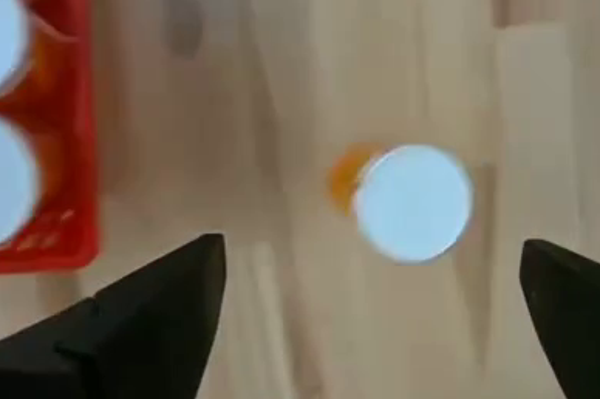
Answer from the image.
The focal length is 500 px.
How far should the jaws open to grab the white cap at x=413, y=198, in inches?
1.8 inches
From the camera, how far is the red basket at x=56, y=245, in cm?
17.5 centimetres
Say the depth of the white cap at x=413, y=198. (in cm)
18.9 centimetres
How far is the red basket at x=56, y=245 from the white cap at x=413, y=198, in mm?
129 millimetres
